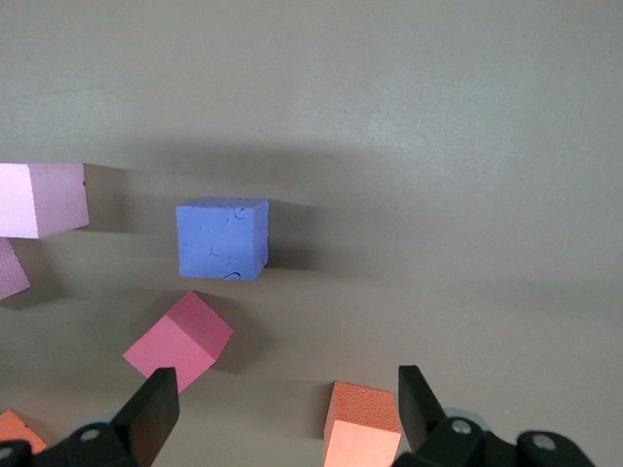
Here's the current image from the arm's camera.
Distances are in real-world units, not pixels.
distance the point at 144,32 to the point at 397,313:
0.341 metres.
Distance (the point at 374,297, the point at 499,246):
0.124 metres.
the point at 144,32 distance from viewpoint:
0.321 metres.
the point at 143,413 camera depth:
0.118 metres.
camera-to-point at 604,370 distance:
0.364 metres.
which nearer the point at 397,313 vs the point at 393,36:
The point at 393,36.
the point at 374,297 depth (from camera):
0.362 metres.
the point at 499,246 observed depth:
0.344 metres.
